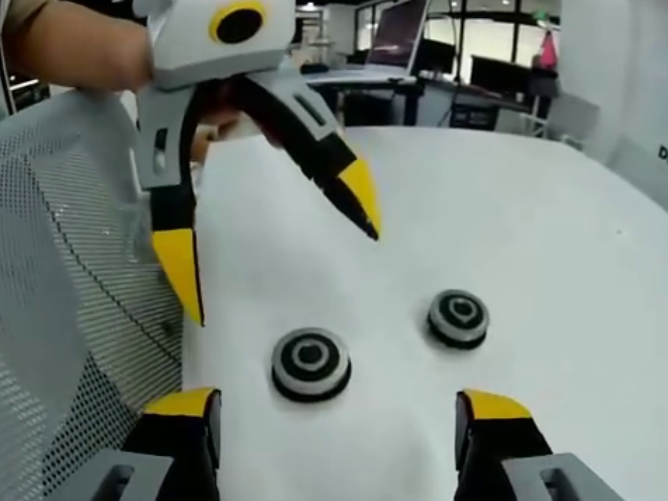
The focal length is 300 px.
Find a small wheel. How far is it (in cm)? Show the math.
Location: (310, 359)
Endpoints: (272, 365), (350, 365)
Apparent size = 350 - 272 = 78 px
Actual size: about 4.1 cm
Distance = focal length * actual size / apparent size = 300 * 4.1 / 78 = 15.8 cm
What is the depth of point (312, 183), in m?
0.365
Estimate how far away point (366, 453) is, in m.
0.125
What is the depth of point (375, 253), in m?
0.257
